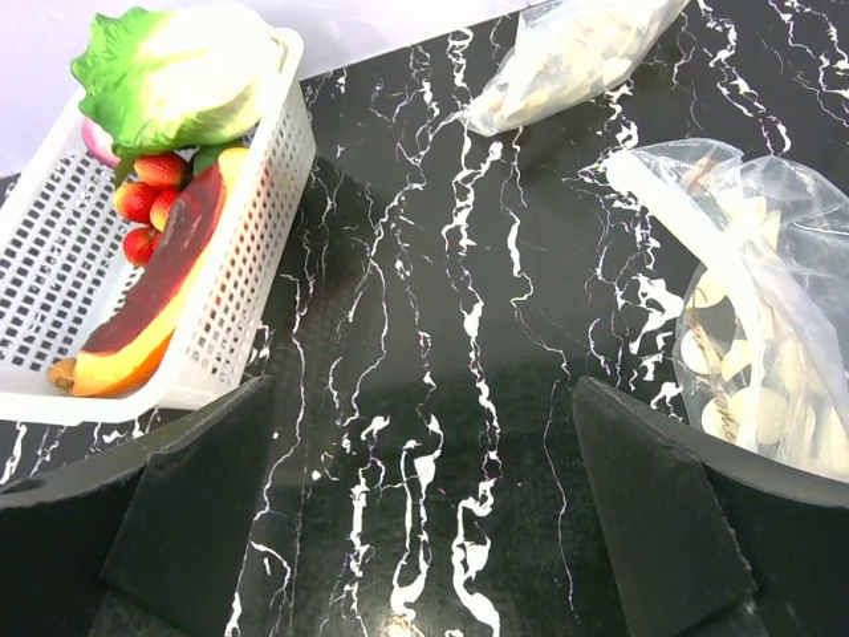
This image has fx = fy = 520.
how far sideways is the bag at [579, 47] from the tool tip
Right 11.7 cm

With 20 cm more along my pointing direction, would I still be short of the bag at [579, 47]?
Yes

